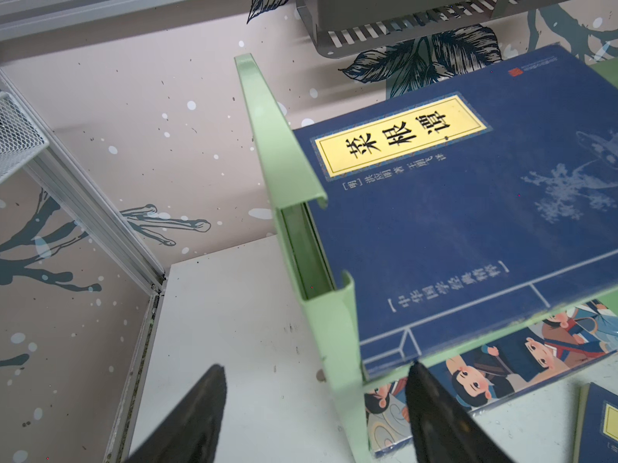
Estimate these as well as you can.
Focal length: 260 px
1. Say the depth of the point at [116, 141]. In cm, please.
42.3 centimeters.
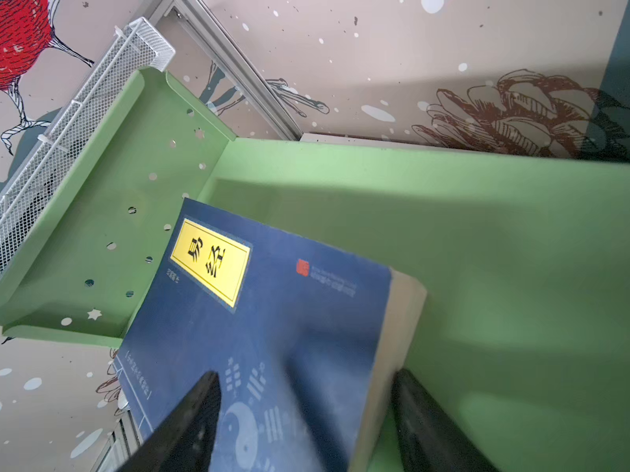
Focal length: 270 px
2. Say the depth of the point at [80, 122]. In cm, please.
38.7 centimeters.
